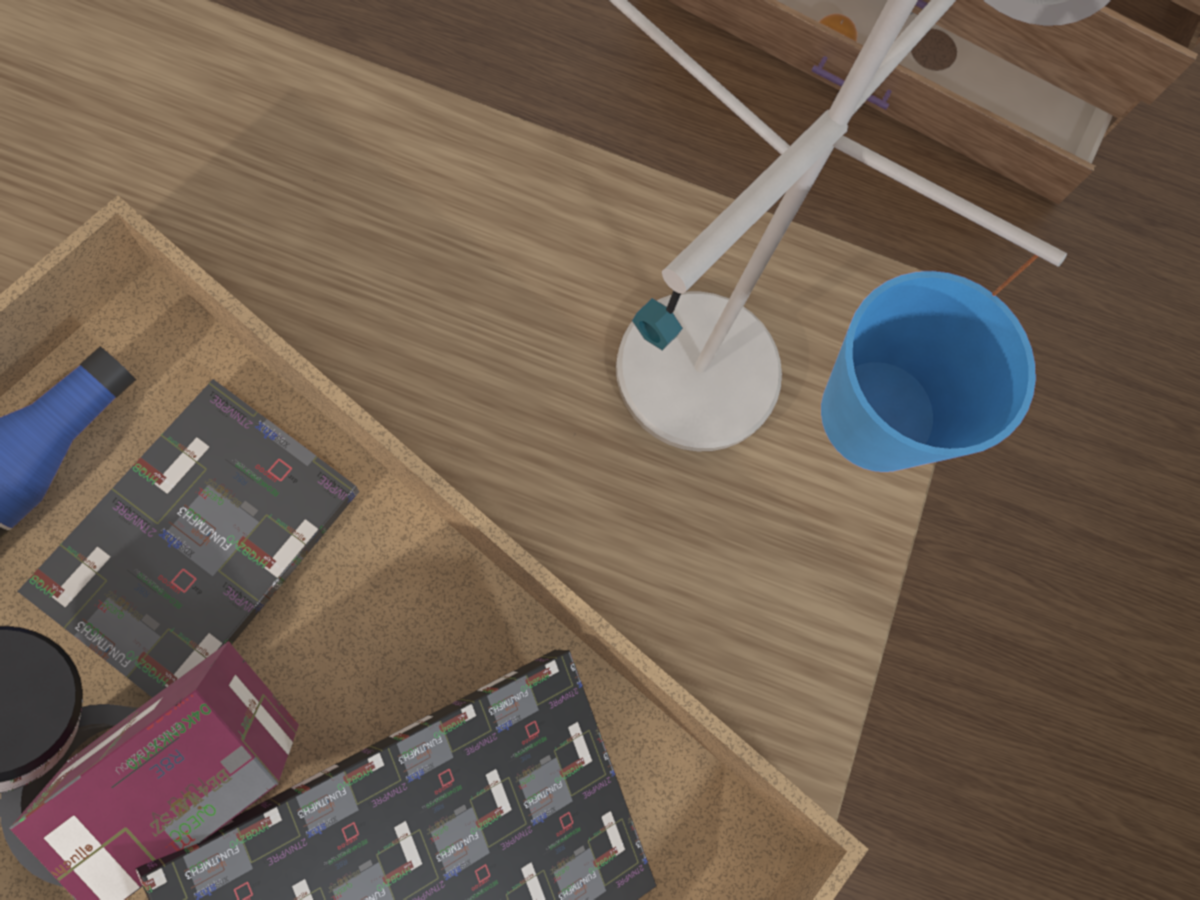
lens-to-box seen at (160, 779) distance - 50.0 centimetres
estimated depth of the book seen at (190, 541) - 66.0 centimetres
the spot at pixel (980, 553) depth beyond the spot at pixel (226, 891) - 115.4 centimetres
3D dist the spot at pixel (755, 393) to the book seen at (190, 541) - 38.4 centimetres
the spot at pixel (682, 604) distance from lens - 70.0 centimetres
